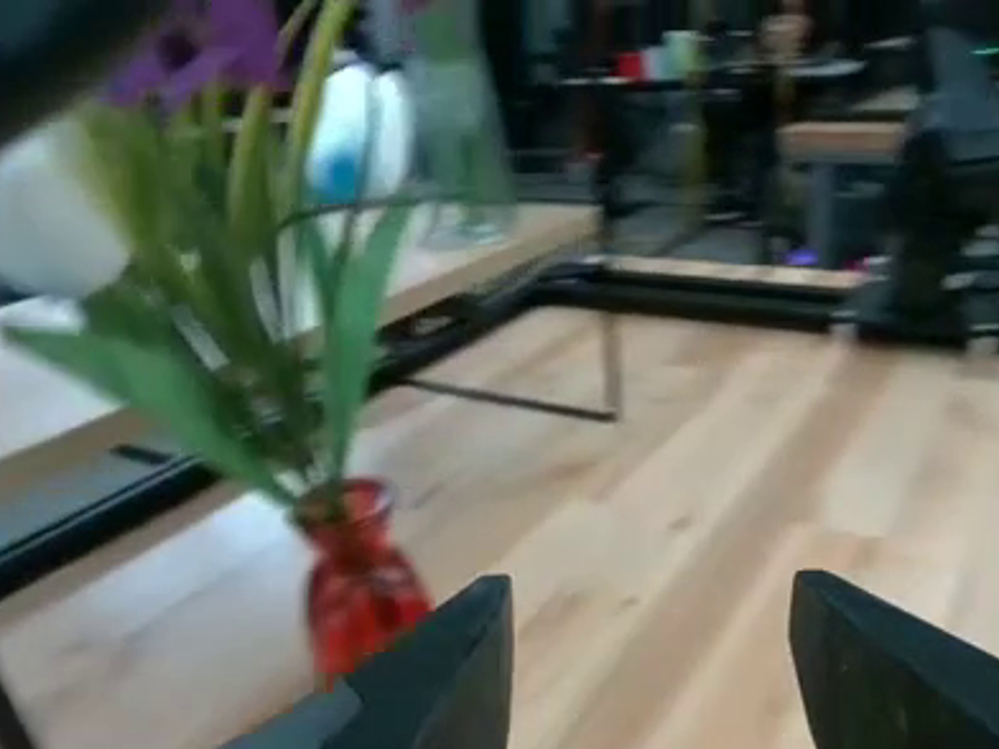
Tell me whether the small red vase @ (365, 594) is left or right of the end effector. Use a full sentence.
To line up with the small red vase @ (365, 594), the gripper must shift left.
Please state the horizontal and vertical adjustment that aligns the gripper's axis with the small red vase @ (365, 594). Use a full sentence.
The sideways and vertical offset from the gripper's axis to the small red vase @ (365, 594) is 87 millimetres to the left and 85 millimetres down.
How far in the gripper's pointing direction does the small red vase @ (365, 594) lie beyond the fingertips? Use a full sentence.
The forward distance from the fingertips along the gripper's axis to the small red vase @ (365, 594) is 159 millimetres.
